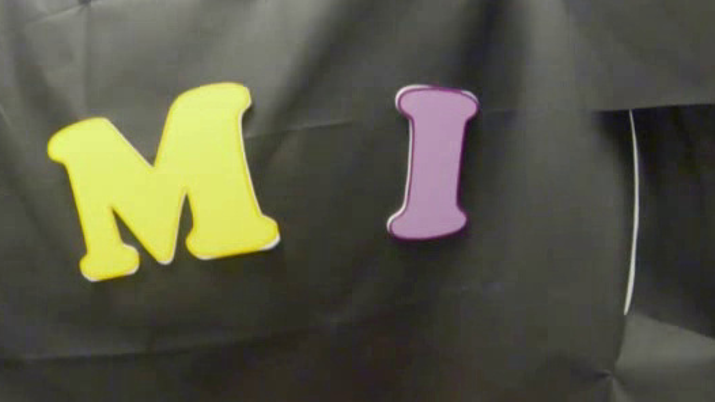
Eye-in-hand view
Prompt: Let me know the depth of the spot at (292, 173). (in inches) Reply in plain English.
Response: The depth of the spot at (292, 173) is 26.7in.

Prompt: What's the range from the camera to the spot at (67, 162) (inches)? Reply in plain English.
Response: From where the picture was taken, the spot at (67, 162) is about 23.8in away.

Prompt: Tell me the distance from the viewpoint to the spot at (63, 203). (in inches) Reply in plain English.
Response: From where the picture was taken, the spot at (63, 203) is about 24.2in away.

